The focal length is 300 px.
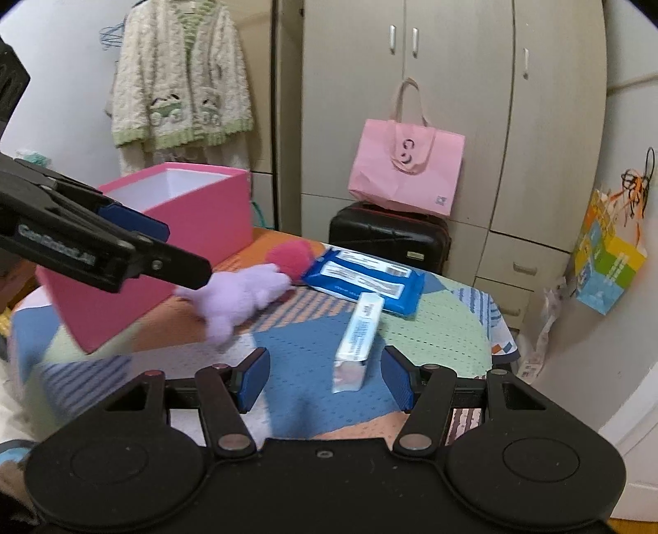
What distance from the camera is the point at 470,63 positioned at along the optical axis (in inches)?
26.50

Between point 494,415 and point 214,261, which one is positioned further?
point 214,261

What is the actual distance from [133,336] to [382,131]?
0.86 metres

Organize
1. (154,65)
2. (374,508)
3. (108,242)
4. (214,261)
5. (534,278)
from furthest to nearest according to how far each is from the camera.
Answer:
(534,278) > (154,65) > (214,261) > (108,242) > (374,508)

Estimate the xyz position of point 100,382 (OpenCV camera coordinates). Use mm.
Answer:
(-205, 89, 215)

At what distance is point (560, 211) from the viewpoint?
78.4 centimetres

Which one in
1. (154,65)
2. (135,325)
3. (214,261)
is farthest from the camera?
(154,65)

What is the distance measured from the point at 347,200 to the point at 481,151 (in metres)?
0.51

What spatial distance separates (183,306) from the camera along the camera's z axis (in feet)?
1.04

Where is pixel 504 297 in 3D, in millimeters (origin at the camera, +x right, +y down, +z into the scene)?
(693, 48, 1032)

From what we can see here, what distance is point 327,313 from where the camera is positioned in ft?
1.04

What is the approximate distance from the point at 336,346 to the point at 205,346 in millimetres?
123

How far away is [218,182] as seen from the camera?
342 millimetres

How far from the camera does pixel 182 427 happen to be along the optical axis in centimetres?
18.7

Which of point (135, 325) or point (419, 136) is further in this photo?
point (419, 136)

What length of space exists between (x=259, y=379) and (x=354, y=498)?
0.08m

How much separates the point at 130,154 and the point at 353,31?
86.2 centimetres

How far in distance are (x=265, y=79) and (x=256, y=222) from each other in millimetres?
679

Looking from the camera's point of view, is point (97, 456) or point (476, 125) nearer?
point (97, 456)

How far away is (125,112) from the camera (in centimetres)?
71.5

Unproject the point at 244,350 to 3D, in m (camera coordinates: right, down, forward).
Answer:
(-0.072, 0.059, 0.269)

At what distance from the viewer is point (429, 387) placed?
0.08 meters

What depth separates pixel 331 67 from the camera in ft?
2.77
